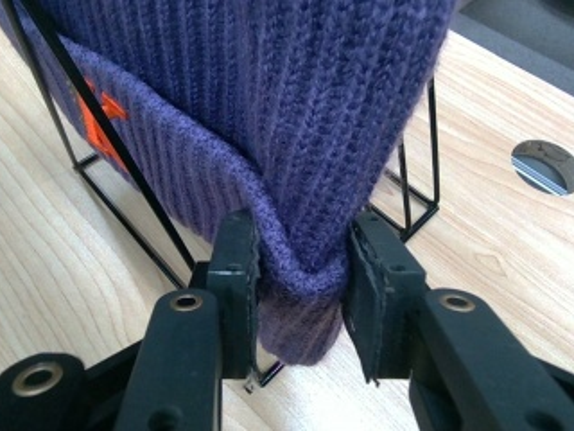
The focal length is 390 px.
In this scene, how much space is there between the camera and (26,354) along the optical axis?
0.201m

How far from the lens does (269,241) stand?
3.34 inches

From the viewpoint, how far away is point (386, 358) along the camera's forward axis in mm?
75

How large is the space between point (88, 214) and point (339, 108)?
22.7 centimetres

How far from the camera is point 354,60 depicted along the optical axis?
0.201ft

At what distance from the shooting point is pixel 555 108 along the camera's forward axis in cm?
31.9

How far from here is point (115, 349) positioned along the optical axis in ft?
0.672

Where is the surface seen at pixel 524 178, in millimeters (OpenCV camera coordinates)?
(167, -26, 282)

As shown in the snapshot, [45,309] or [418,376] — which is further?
[45,309]

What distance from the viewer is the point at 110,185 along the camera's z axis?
257mm

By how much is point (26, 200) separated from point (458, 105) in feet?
1.064

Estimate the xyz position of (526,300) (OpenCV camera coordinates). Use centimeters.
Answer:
(14.0, 5.0, 23.5)

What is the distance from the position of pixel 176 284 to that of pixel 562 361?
217mm

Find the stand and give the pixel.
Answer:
(110,135)

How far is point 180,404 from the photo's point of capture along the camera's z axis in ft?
0.155

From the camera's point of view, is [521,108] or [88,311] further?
[521,108]

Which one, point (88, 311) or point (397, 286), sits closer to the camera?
point (397, 286)
